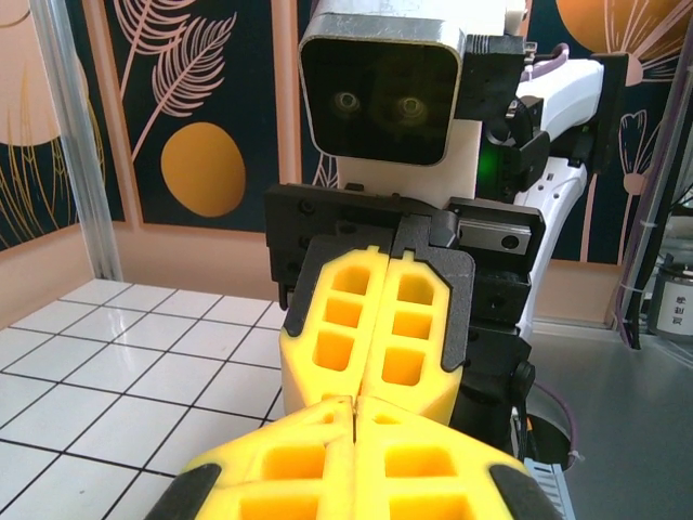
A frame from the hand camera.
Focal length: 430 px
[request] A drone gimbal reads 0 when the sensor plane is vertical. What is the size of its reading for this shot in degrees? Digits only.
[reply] 23
